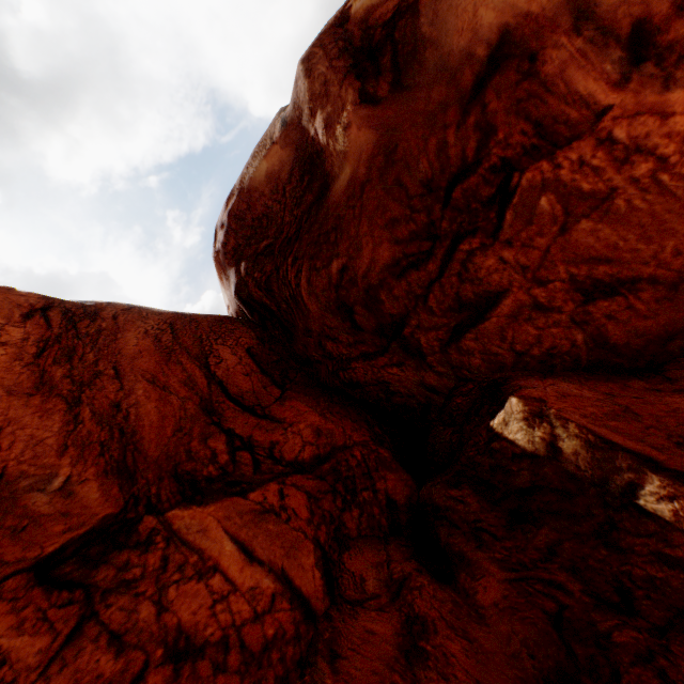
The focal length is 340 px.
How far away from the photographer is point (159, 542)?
5340mm

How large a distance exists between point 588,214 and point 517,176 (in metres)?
1.36

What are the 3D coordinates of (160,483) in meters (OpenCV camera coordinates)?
(-3.37, 2.63, 6.36)

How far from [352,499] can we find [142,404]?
17.2 ft

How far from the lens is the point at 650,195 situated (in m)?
5.44

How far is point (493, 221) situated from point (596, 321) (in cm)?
287

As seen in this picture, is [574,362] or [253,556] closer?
[253,556]

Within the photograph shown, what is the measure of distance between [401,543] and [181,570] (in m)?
3.93

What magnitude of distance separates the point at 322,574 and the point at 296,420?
3814mm

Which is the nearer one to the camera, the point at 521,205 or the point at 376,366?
the point at 521,205

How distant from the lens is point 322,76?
29.2ft

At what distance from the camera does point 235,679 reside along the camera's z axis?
4316 millimetres

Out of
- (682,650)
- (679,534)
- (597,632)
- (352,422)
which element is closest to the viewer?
(682,650)

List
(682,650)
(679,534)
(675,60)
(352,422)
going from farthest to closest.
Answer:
1. (352,422)
2. (675,60)
3. (679,534)
4. (682,650)

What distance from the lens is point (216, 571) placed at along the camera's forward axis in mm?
5168

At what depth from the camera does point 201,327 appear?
432 inches

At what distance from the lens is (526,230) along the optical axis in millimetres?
6449

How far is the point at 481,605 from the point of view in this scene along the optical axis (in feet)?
15.9

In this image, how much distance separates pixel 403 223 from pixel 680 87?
4.62m

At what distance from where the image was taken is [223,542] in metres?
5.57

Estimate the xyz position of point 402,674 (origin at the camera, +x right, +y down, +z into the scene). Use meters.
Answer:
(0.73, 4.00, 4.11)

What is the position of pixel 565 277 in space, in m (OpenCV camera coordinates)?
(4.30, -1.24, 6.57)
